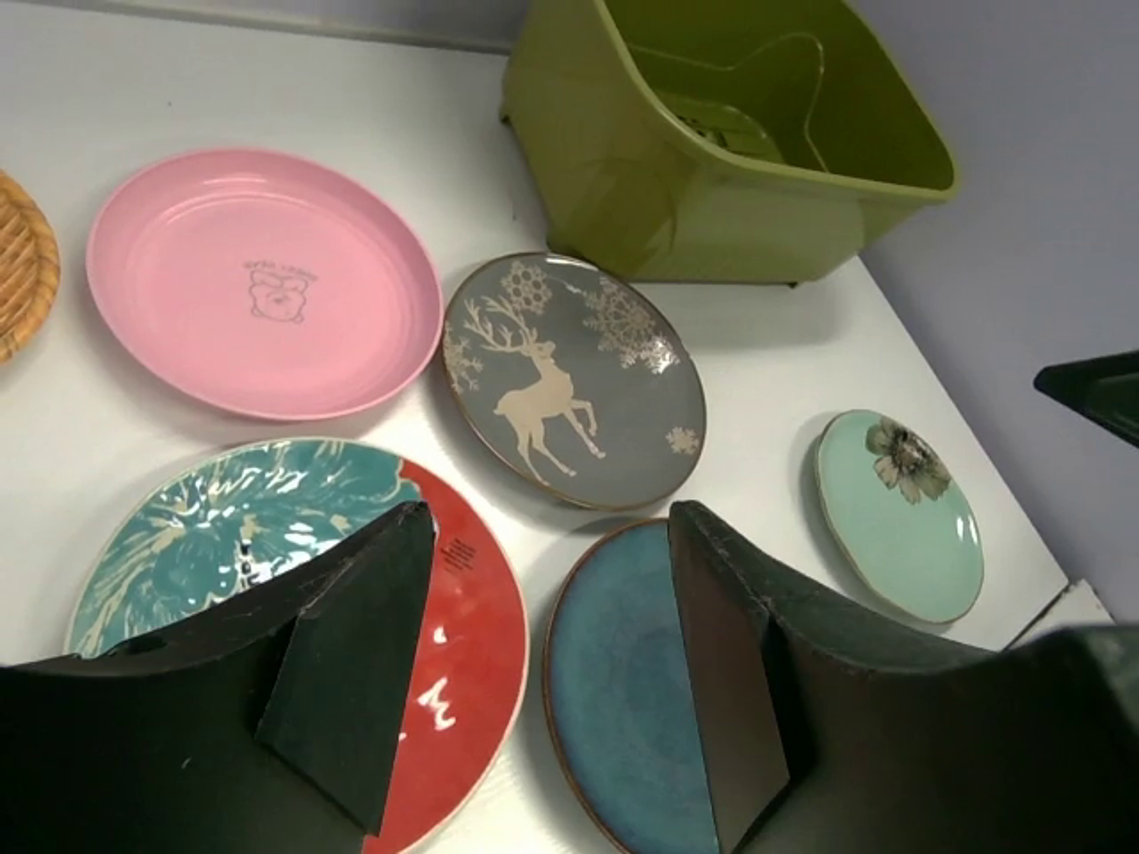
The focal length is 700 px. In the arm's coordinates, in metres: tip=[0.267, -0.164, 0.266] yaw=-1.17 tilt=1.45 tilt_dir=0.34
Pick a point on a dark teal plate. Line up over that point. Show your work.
Dark teal plate: pixel (614, 676)
Going straight down, the gripper lands at: (331, 710)
Offset right in the image ≈ 0.161 m
Offset up in the image ≈ 0.032 m
Image right, in the arm's axes = (cos(yaw), sin(yaw)) = (cos(-1.17), sin(-1.17)) = (0.390, -0.921)
Image up, in the arm's axes = (-sin(yaw), cos(yaw)) = (0.921, 0.390)
Move = offset right × image right + offset up × image up = 0.161 × (0.390, -0.921) + 0.032 × (0.921, 0.390) = (0.092, -0.136) m
New position = tip + move = (0.267, -0.164) + (0.092, -0.136) = (0.359, -0.300) m
Length of the move = √(0.092² + (-0.136)²) = 0.164 m
Already lined up (within 0.02 m)? 0.164 ≥ 0.02, so no
